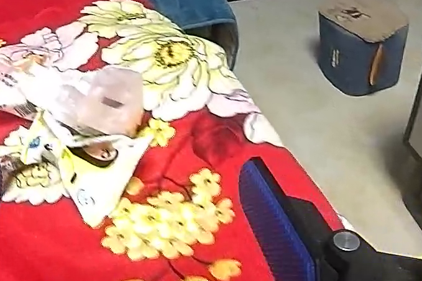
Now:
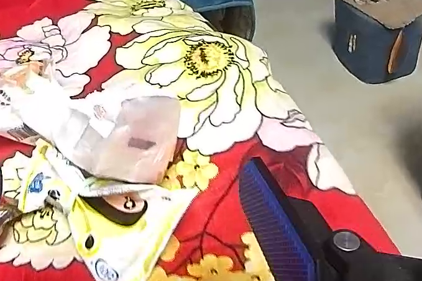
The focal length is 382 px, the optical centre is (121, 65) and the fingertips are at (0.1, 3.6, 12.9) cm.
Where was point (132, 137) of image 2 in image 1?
[105, 97]
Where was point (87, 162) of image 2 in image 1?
[72, 115]
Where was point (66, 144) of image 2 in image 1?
[58, 107]
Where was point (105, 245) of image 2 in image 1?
[85, 179]
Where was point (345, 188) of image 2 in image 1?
[275, 142]
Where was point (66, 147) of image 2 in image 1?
[57, 110]
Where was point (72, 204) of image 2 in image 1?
[62, 152]
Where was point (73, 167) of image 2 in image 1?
[63, 127]
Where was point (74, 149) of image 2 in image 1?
[63, 107]
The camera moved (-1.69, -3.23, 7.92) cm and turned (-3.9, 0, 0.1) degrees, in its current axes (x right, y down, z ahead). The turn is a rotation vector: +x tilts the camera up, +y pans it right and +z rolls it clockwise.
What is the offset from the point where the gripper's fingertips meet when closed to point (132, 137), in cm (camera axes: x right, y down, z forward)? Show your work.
In image 1: (105, 97)
Lens distortion: small
Without the rotation = (105, 97) rotated by (3.9, 0, -0.1) degrees = (105, 71)
Shift in y = 71 - 137 = -66 px
Pixels from centre = 71 - 65 = 6 px
Depth = (focal length * move down - pixels from centre * move ahead) / shift = (382 * (-3.23) - 6 * 7.92) / (-66) = (-1233.86 - 47.52) / (-66) = -1281.38 / (-66) = 19.4 cm
Right of the camera = (x - centre x) * depth / focal length = (132 - 121) * 19.4 / 382 = 0.6 cm
Down from the camera = (y - centre y) * depth / focal length = (137 - 65) * 19.4 / 382 = 3.7 cm
Offset = (right, down, depth) - fingertips = (0.6, 3.7, 19.4) - (0.1, 3.6, 12.9) = (0.5, 0.1, 6.5) cm
Would the fingertips close on that exact spot? no
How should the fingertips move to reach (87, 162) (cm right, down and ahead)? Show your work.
In image 1: (72, 115)
Lens distortion: small
Without the rotation = (72, 115) rotated by (3.9, 0, -0.1) degrees = (72, 89)
Shift in y = 89 - 162 = -73 px
Pixels from centre = 89 - 65 = 24 px
Depth = (focal length * move down - pixels from centre * move ahead) / shift = (382 * (-3.23) - 24 * 7.92) / (-73) = (-1233.86 - 190.08) / (-73) = -1423.94 / (-73) = 19.5 cm
Right of the camera: about -1.7 cm
Down from the camera: about 5.1 cm
Offset = (right, down, depth) - fingertips = (-1.7, 5.1, 19.5) - (0.1, 3.6, 12.9) = (-1.8, 1.5, 6.6) cm
Would the fingertips close on that exact spot? no
